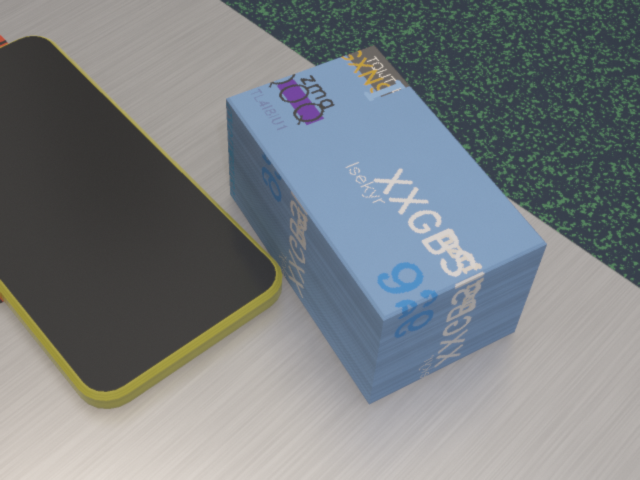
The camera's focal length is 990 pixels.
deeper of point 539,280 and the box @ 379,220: point 539,280
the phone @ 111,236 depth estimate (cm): 31
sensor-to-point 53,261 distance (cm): 31
